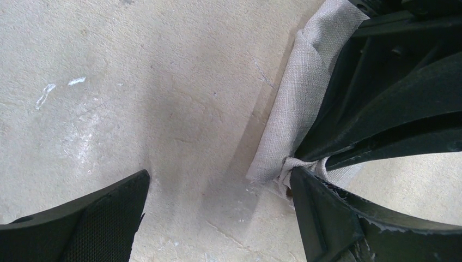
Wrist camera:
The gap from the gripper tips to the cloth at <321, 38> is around 0.101 m.
